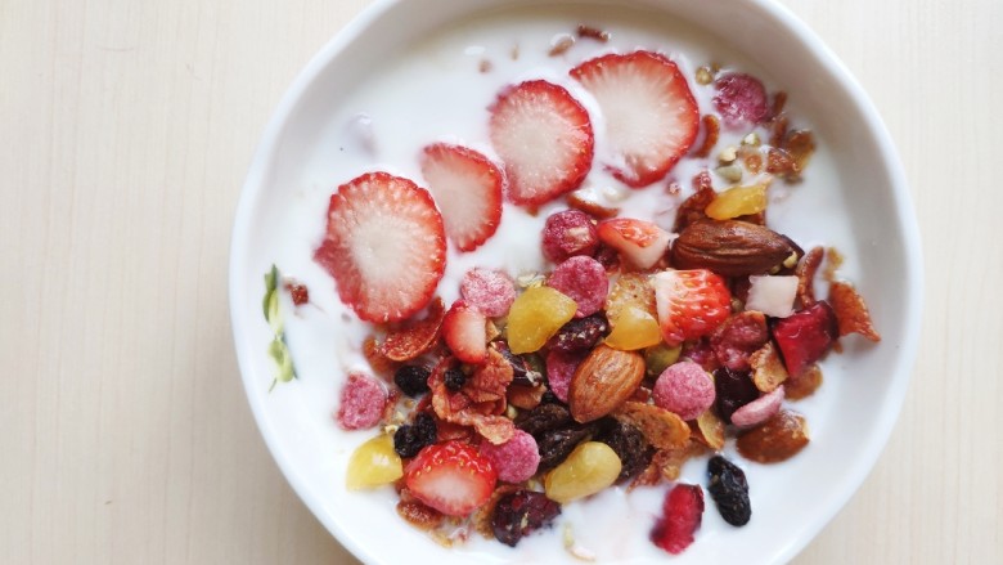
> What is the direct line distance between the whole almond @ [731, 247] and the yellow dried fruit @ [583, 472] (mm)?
around 47 mm
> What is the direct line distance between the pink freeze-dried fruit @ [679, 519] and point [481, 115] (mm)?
around 80 mm
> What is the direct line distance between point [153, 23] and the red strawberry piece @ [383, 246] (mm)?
around 62 mm
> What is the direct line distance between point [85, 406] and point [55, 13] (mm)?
around 73 mm
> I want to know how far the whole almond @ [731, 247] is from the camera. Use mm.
around 218 mm
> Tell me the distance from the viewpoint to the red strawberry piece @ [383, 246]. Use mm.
around 221 mm
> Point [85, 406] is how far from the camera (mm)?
around 234 mm
